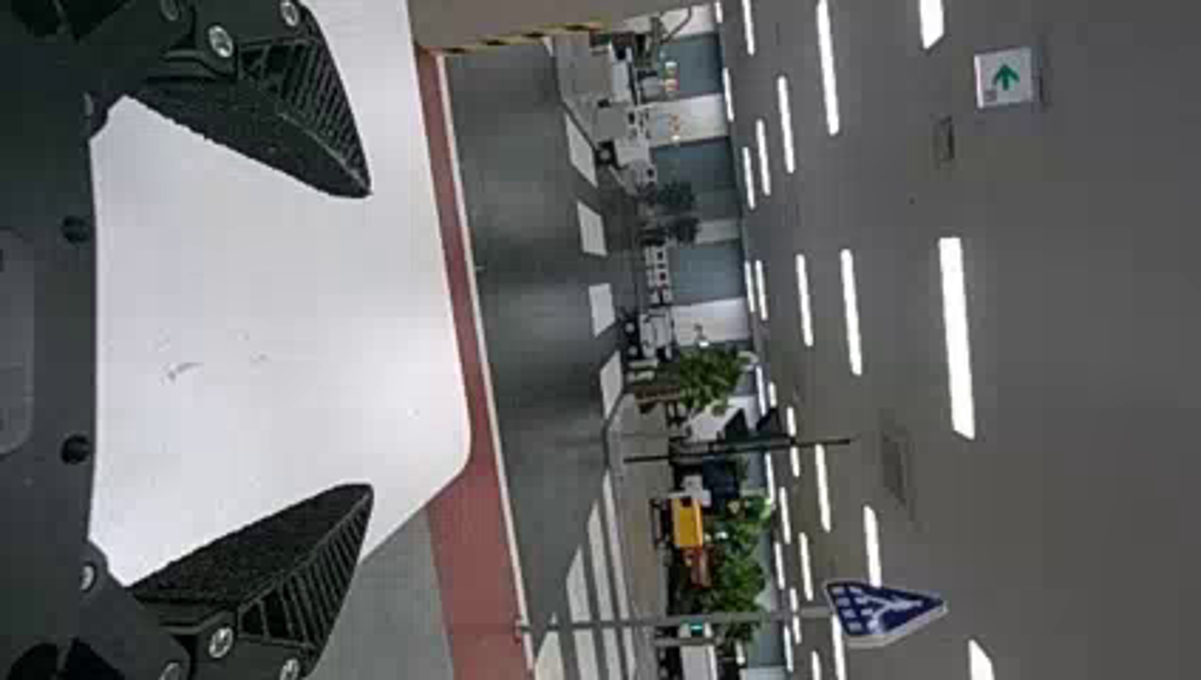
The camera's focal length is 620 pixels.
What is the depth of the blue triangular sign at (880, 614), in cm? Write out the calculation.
Real size ≈ 45.6 cm
Edges: (837, 614), (944, 614)
Size in the image = 944 − 837 = 107 px
Distance from the camera = focal length × real size / size in the image = 620 × 45.6 / 107 = 264.2 cm
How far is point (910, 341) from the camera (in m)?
4.758
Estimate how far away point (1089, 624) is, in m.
2.850
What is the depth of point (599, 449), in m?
6.163
